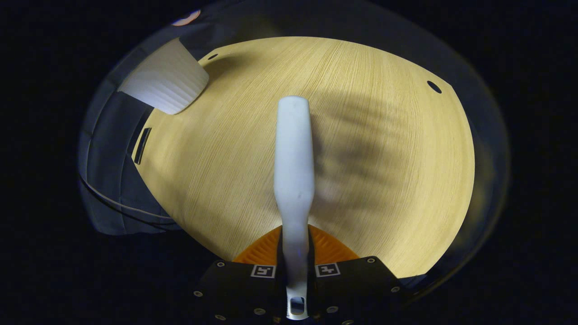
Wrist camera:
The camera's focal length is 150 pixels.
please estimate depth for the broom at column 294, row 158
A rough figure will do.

I'd estimate 0.11 meters.

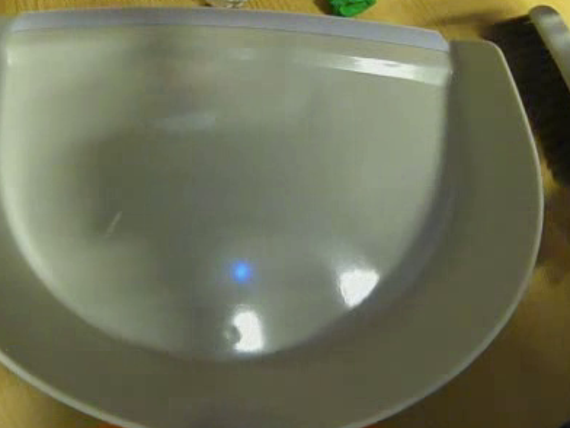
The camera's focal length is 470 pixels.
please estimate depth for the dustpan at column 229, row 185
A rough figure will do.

I'd estimate 0.16 meters.

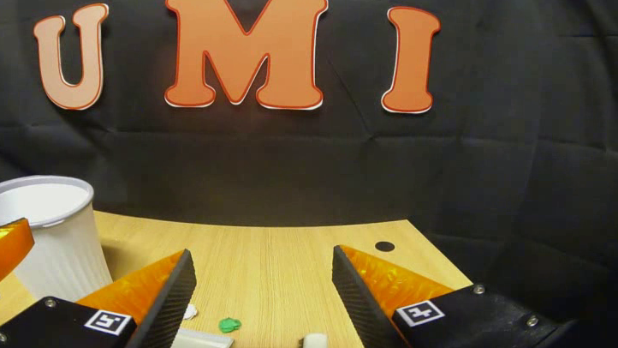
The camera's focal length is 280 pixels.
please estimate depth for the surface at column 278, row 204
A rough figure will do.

I'd estimate 0.67 meters.

